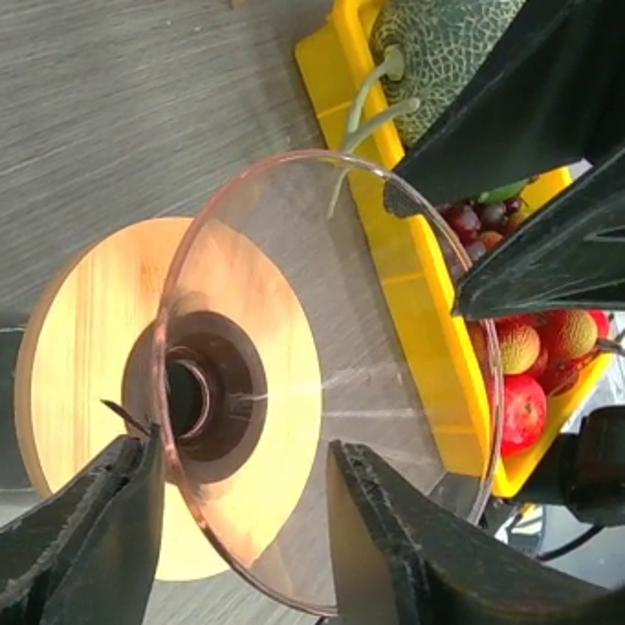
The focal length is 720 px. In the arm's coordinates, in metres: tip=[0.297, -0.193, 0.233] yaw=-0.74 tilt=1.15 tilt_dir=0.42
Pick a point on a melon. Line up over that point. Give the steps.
Melon: at (448, 15)
Spot straight below the gripper: (67, 449)
Offset right in the picture ≈ 0.237 m
Offset up in the picture ≈ 0.241 m
Picture right, in the arm's axes = (cos(yaw), sin(yaw)) = (cos(-0.74), sin(-0.74)) = (0.738, -0.674)
Picture up, in the arm's axes = (-sin(yaw), cos(yaw)) = (0.674, 0.738)
Move = offset right × picture right + offset up × picture up = 0.237 × (0.738, -0.674) + 0.241 × (0.674, 0.738) = (0.337, 0.018) m
New position = tip + move = (0.297, -0.193) + (0.337, 0.018) = (0.634, -0.175) m
Length of the move = √(0.337² + 0.018²) = 0.337 m
Lined up to begin with (within 0.02 m)? 0.337 ≥ 0.02, so no
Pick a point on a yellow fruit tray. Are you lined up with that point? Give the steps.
Yellow fruit tray: at (334, 57)
Spot straight below the gripper: (67, 449)
Offset right in the picture ≈ 0.229 m
Offset up in the picture ≈ 0.246 m
Picture right, in the arm's axes = (cos(yaw), sin(yaw)) = (cos(-0.74), sin(-0.74)) = (0.738, -0.674)
Picture up, in the arm's axes = (-sin(yaw), cos(yaw)) = (0.674, 0.738)
Move = offset right × picture right + offset up × picture up = 0.229 × (0.738, -0.674) + 0.246 × (0.674, 0.738) = (0.335, 0.027) m
New position = tip + move = (0.297, -0.193) + (0.335, 0.027) = (0.632, -0.166) m
Length of the move = √(0.335² + 0.027²) = 0.336 m
Lined up (within 0.02 m)? 0.336 ≥ 0.02, so no
